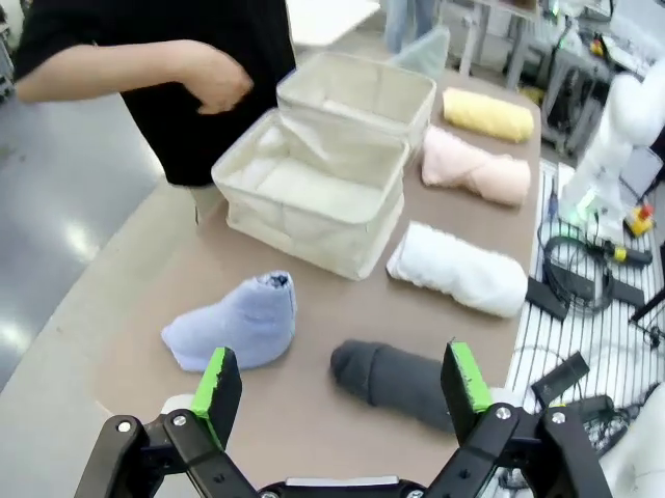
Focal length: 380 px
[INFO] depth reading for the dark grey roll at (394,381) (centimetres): 45.5
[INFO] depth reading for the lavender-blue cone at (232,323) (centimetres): 43.4
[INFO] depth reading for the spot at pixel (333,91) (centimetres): 86.8
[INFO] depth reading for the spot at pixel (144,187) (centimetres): 195.6
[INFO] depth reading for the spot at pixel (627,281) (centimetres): 77.1
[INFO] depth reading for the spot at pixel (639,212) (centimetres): 83.8
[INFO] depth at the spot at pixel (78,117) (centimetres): 242.1
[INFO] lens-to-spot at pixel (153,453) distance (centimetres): 8.8
